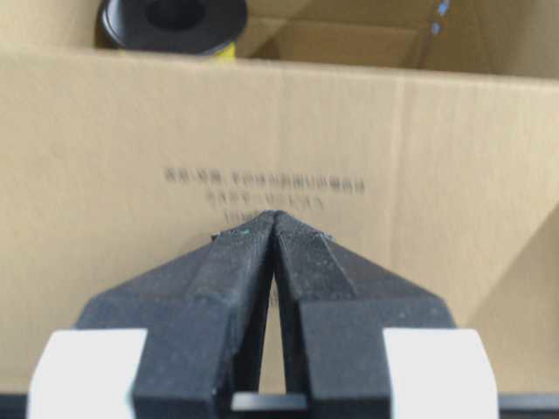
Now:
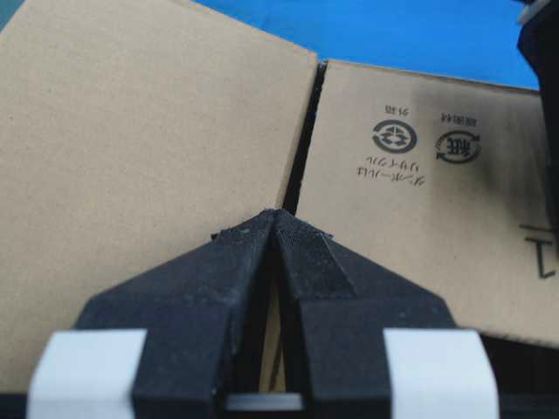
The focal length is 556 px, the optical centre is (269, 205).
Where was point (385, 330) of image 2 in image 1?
on the gripper
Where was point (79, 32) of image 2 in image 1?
out of view
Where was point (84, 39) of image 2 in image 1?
out of view
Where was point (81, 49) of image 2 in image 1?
out of view
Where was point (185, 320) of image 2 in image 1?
on the gripper
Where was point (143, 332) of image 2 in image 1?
on the gripper
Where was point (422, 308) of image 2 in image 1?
on the gripper
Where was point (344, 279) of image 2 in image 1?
on the gripper
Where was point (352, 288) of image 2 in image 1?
on the gripper
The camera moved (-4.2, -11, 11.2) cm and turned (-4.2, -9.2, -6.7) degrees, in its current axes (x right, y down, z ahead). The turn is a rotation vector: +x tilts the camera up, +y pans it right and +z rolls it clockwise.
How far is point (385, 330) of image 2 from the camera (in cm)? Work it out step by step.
Match in image 1: it moves with the camera, so can't triangulate
Estimated depth ~ 7.1 cm
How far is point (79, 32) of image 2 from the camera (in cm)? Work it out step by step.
Match in image 1: out of view, so can't triangulate
Estimated depth ~ 17.1 cm
